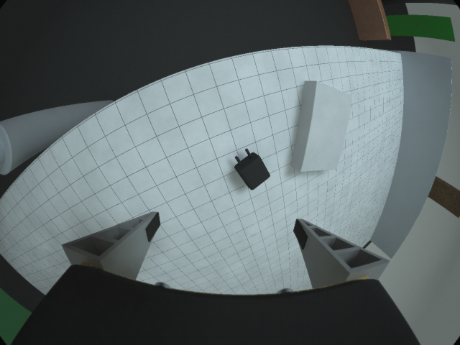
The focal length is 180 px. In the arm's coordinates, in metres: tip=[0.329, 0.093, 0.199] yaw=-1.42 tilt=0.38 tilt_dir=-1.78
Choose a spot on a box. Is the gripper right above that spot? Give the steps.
Box: at (320, 127)
Where the gripper would land: (190, 149)
Gap right in the picture ≈ 0.212 m
Gap up in the picture ≈ 0.039 m
Picture right, in the arm's axes = (cos(yaw), sin(yaw)) = (cos(-1.42), sin(-1.42)) = (0.150, -0.989)
Picture up, in the arm's axes = (-sin(yaw), cos(yaw)) = (0.989, 0.150)
Move = gap right × picture right + gap up × picture up = 0.212 × (0.150, -0.989) + 0.039 × (0.989, 0.150) = (0.070, -0.204) m
Target = tip + move = (0.329, 0.093) + (0.070, -0.204) = (0.399, -0.111) m
Distance to move = √(0.070² + (-0.204)²) = 0.216 m
Lined up (within 0.02 m)? 0.216 ≥ 0.02, so no
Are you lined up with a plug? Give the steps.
Plug: at (251, 169)
Where the gripper would land: (190, 149)
Gap right in the picture ≈ 0.085 m
Gap up in the picture ≈ -0.030 m
Picture right, in the arm's axes = (cos(yaw), sin(yaw)) = (cos(-1.42), sin(-1.42)) = (0.150, -0.989)
Picture up, in the arm's axes = (-sin(yaw), cos(yaw)) = (0.989, 0.150)
Move = gap right × picture right + gap up × picture up = 0.085 × (0.150, -0.989) + (-0.030) × (0.989, 0.150) = (-0.017, -0.089) m
Target = tip + move = (0.329, 0.093) + (-0.017, -0.089) = (0.312, 0.004) m
Distance to move = √((-0.017)² + (-0.089)²) = 0.091 m
Lined up (within 0.02 m)? 0.091 ≥ 0.02, so no
